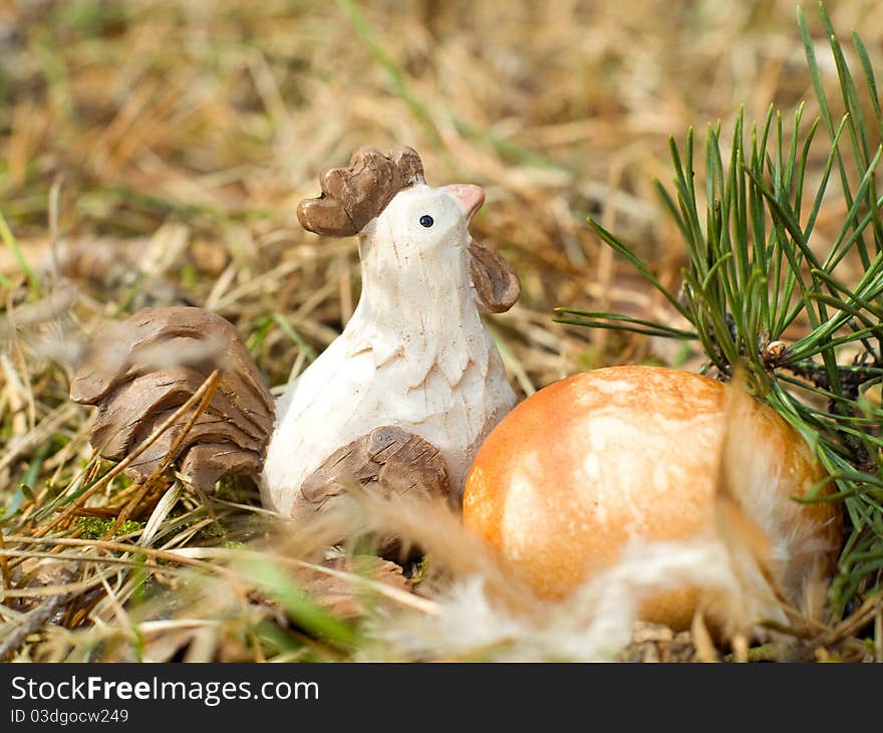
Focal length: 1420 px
**How far back from the lens is the ceramic chicken figurine near <360, 380>? Answer in inches.**
8.4 inches.

**what is distance of the point at <424, 248> to the camera
Answer in inches.**
8.4 inches.

**Give me the range from the camera to the point at <110, 407>. Answer in inches.**
8.4 inches.

**distance camera the point at <609, 415>
Answer in inches.**
7.7 inches.

**If I'm looking through this camera, how far away is the point at <648, 587>? Answer in inches.**
7.2 inches.

